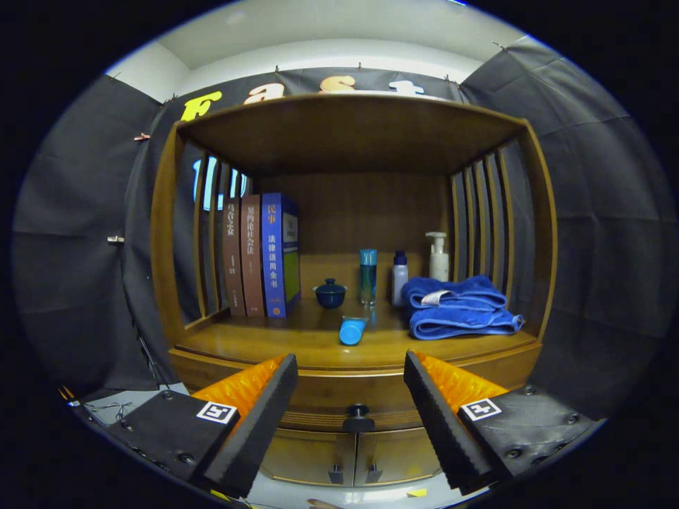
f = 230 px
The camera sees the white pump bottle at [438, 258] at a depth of 19.6 inches.
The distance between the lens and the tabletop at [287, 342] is 13.0 inches.
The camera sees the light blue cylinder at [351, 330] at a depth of 12.5 inches.
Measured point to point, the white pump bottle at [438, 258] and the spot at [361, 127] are 14.2 inches apart.
